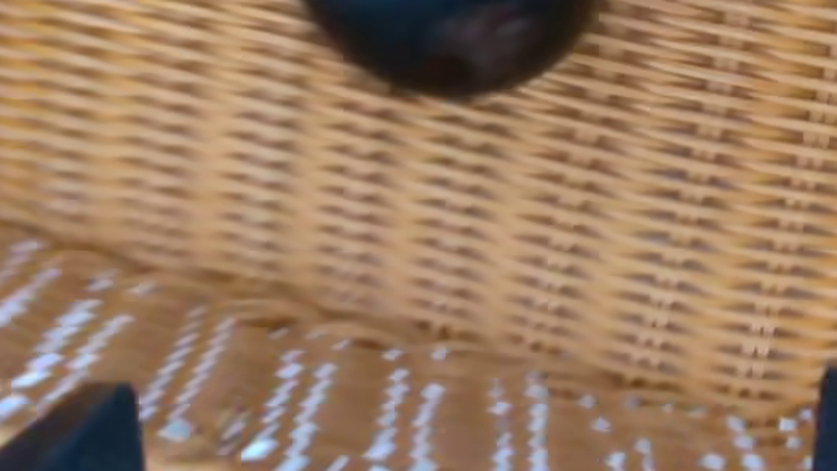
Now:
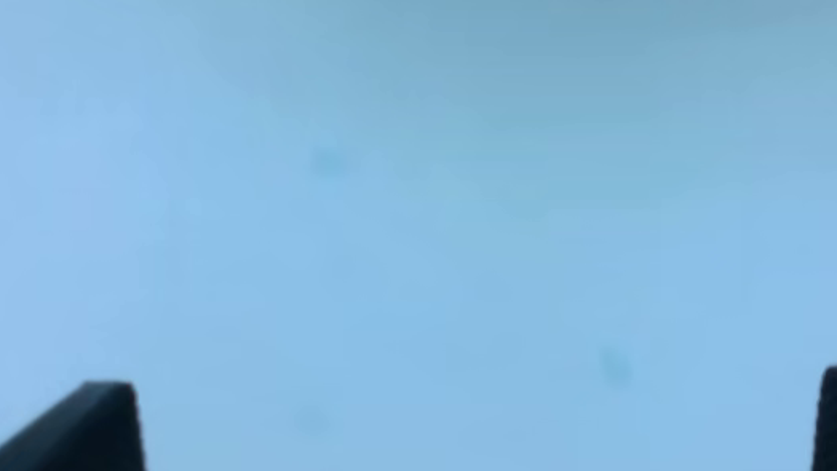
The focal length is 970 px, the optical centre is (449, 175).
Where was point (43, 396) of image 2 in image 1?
on the gripper
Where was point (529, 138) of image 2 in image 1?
out of view
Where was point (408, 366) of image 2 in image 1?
out of view
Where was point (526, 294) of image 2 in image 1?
out of view
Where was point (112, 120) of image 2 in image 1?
out of view
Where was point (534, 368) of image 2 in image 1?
out of view
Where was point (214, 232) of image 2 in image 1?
out of view
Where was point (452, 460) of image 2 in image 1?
out of view
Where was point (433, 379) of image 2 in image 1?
out of view
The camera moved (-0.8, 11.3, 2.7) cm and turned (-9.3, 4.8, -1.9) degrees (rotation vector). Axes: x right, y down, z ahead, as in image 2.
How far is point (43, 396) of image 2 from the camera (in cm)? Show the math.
Same point in image 1: it moves with the camera, so can't triangulate
Estimated depth ≈ 11.2 cm
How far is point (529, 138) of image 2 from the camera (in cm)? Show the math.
Same point in image 1: out of view, so can't triangulate
Estimated depth ≈ 28.3 cm
